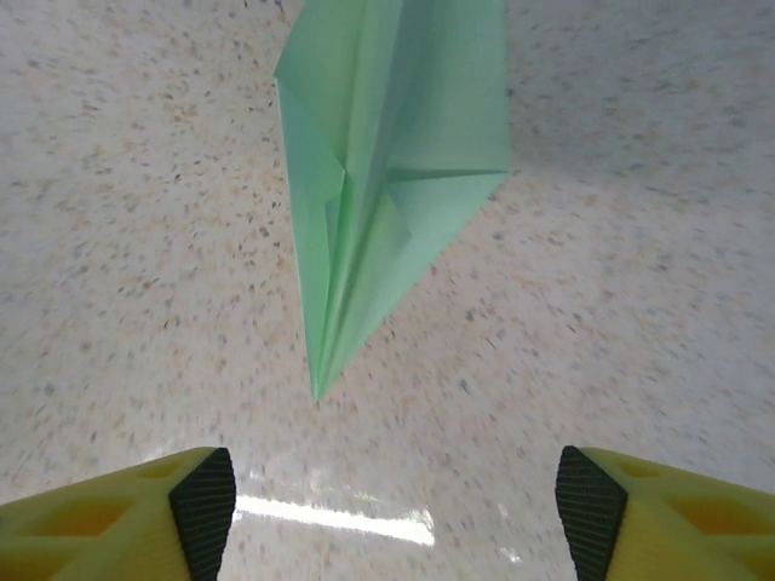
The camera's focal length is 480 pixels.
**Question:** how far forward must the claw go to be level with the paper plane located at (388, 182)
[mm] A rough figure will do.
**Answer:** The approach-axis offset between the TCP and the paper plane located at (388, 182) is 139 mm.

**Question:** how to center the jaws on the paper plane located at (388, 182)? left or right, up or down, how much
[mm] A rough figure will do.
**Answer:** The in-plane displacement between the gripper axis and the paper plane located at (388, 182) amounts to 3 mm to the left and 25 mm up.

